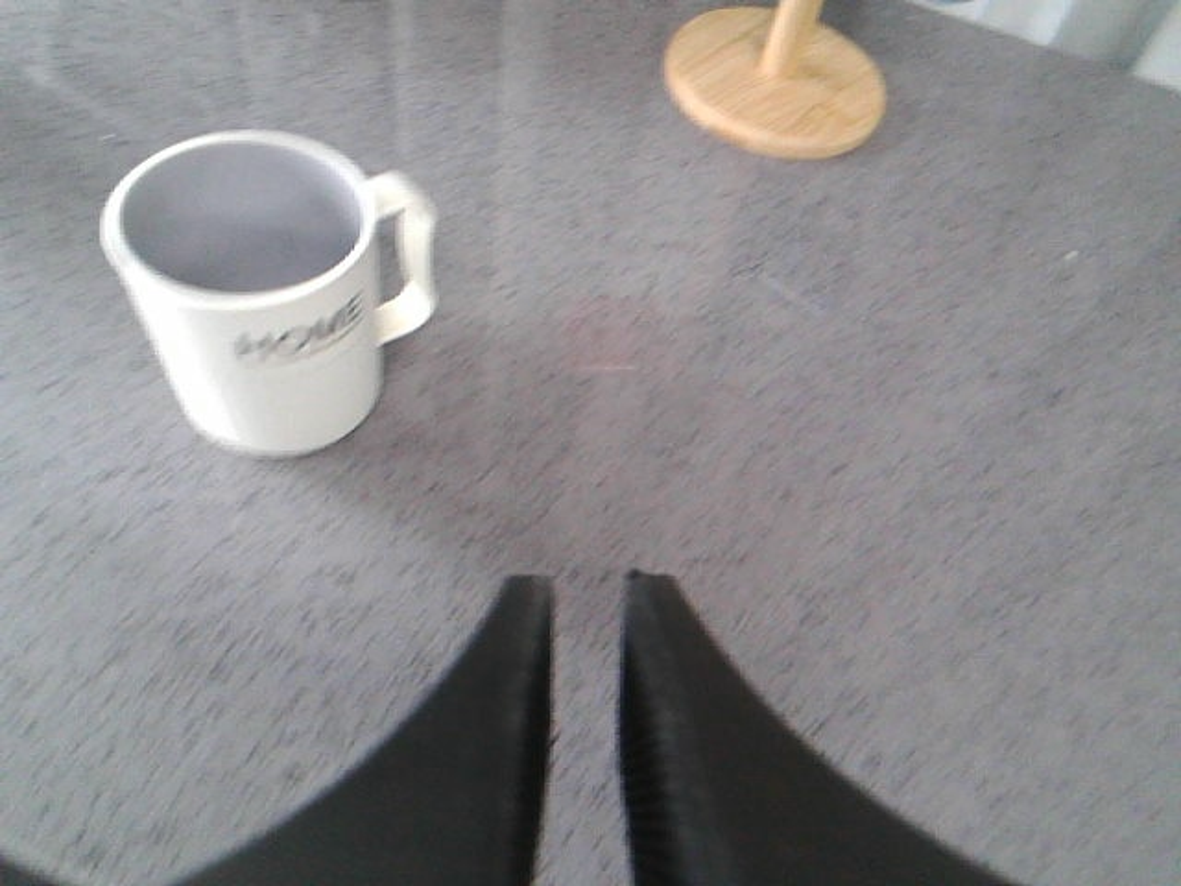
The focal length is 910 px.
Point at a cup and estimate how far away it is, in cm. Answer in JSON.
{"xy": [240, 235], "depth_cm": 35.3}
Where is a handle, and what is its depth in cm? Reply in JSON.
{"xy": [395, 194], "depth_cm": 34.9}
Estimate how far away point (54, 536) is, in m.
0.321
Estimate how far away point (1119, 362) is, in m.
0.452
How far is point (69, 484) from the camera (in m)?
0.332
